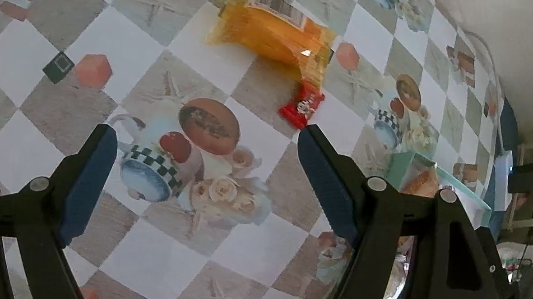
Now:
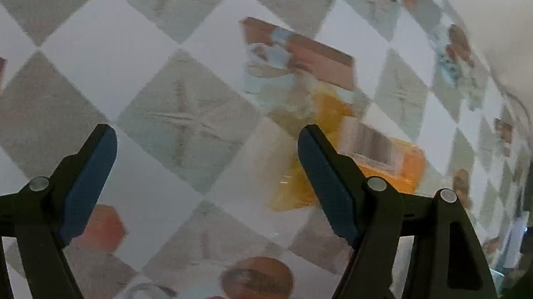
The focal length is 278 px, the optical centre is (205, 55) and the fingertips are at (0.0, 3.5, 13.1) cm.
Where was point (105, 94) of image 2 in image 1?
out of view
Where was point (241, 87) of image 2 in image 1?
out of view
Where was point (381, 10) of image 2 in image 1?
out of view
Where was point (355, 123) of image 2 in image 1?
out of view
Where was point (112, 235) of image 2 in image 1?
[102, 75]
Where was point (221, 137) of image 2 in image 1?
[176, 11]
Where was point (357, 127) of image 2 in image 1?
out of view
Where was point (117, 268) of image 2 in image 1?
[103, 100]
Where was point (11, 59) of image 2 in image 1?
out of view
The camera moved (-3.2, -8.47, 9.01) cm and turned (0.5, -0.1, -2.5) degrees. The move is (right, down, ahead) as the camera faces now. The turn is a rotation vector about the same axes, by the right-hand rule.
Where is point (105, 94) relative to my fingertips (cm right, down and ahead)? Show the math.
Match in image 1: out of view, so can't triangulate
Depth by eye ≈ 14.9 cm
Right of the camera ≈ -5.7 cm
Down from the camera ≈ 2.2 cm
Offset = (right, down, depth) - fingertips = (-5.7, 2.2, 14.9) - (0.0, 3.5, 13.1) = (-5.7, -1.3, 1.8) cm
Between the fingers? no
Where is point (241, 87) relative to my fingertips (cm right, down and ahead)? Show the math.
Match in image 1: out of view, so can't triangulate
Depth by eye ≈ 16.6 cm
Right of the camera = (x - centre x) * depth / focal length = (241 - 205) * 16.6 / 278 = 2.1 cm
Down from the camera = (y - centre y) * depth / focal length = (87 - 55) * 16.6 / 278 = 1.9 cm
Offset = (right, down, depth) - fingertips = (2.1, 1.9, 16.6) - (0.0, 3.5, 13.1) = (2.1, -1.6, 3.5) cm
Between the fingers? no
